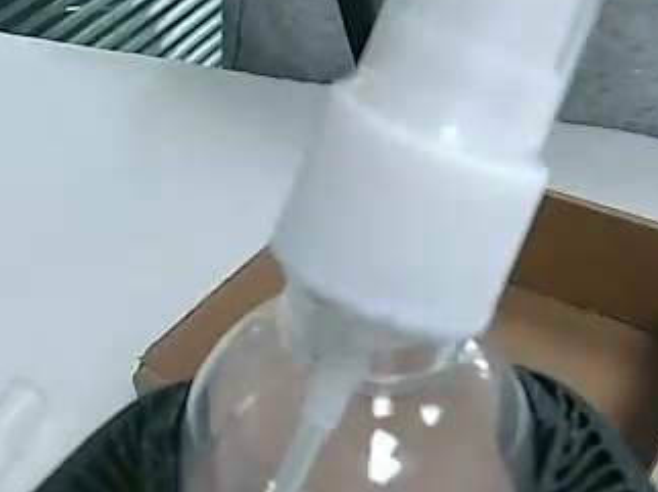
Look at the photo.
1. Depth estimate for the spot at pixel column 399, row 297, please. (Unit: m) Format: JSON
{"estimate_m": 0.096}
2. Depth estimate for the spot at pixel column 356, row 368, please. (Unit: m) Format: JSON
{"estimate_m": 0.105}
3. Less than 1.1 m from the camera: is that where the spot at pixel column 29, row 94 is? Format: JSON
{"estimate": true}
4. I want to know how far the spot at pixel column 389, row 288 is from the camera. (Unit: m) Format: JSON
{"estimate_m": 0.096}
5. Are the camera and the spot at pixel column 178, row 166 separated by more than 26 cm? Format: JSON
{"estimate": true}
